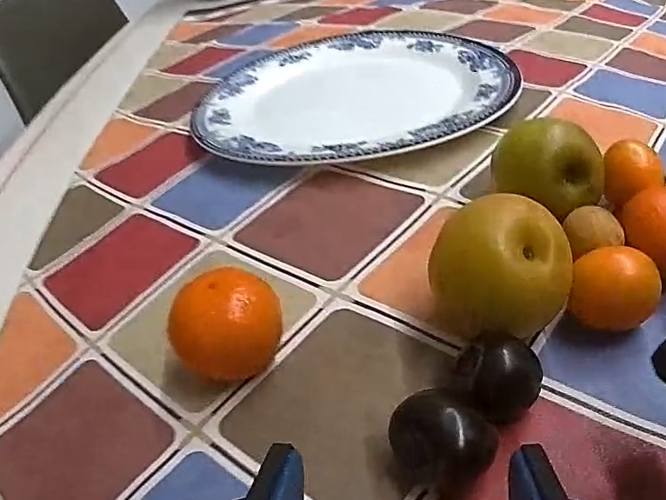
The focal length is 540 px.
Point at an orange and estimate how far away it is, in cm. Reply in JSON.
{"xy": [225, 316], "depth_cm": 16.3}
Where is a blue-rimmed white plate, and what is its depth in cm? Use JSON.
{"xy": [375, 93], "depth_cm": 33.4}
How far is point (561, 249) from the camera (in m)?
0.164
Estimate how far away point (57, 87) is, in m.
0.656
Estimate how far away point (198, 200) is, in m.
0.266
